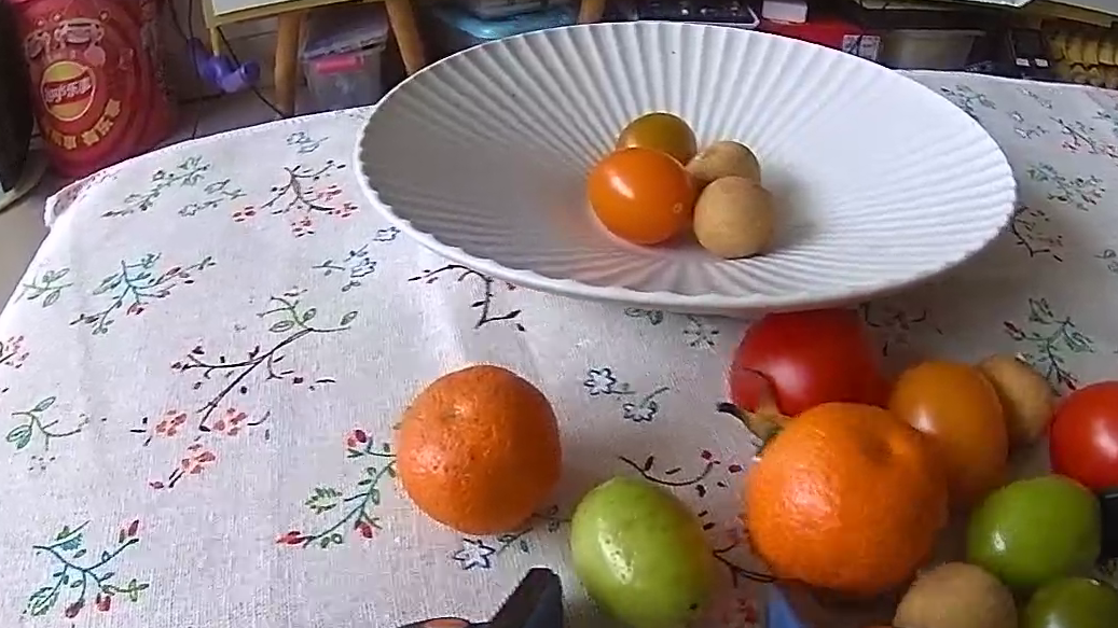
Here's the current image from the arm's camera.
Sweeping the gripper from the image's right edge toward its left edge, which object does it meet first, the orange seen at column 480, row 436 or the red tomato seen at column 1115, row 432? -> The red tomato.
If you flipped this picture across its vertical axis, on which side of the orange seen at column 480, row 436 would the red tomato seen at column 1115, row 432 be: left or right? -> Left.
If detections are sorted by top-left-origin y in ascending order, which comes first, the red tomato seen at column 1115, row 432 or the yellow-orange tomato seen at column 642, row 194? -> The yellow-orange tomato.
